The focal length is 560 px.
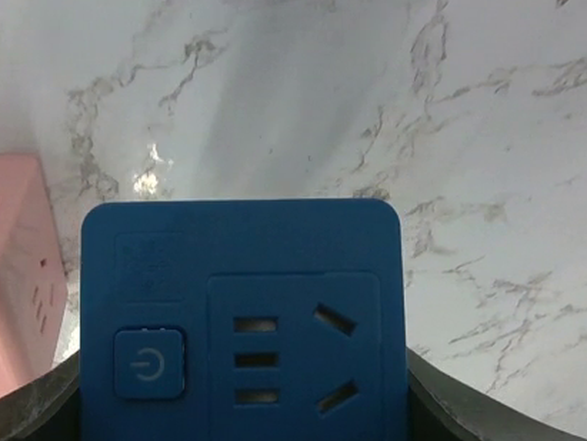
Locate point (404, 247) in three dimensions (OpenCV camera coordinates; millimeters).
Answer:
(43, 11, 223)

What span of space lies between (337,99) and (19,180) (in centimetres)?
10.1

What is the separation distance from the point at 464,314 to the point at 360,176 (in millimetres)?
95

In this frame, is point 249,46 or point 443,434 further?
point 249,46

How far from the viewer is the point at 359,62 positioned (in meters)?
0.174

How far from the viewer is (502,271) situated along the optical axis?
9.42 inches

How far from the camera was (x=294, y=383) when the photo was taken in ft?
0.318

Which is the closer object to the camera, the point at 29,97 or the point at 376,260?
the point at 376,260

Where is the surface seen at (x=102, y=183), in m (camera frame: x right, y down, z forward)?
(-0.064, -0.012, 0.185)

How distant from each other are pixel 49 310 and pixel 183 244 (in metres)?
0.101

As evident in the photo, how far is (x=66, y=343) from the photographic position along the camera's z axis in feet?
0.734

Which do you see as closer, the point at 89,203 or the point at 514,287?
the point at 89,203

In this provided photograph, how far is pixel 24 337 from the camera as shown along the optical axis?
0.487ft

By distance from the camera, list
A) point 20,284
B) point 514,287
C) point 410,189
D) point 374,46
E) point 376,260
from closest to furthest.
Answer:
point 376,260
point 20,284
point 374,46
point 410,189
point 514,287

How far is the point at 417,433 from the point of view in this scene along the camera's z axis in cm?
9.6

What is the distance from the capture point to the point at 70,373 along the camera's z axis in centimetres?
10.3

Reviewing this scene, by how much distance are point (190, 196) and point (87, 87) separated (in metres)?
0.049

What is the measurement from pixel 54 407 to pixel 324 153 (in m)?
0.127

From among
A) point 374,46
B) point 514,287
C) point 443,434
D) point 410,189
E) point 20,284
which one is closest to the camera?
point 443,434

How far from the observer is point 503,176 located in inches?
8.23

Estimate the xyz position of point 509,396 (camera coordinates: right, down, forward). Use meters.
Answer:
(0.114, 0.093, 0.297)

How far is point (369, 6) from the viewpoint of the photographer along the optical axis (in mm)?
165
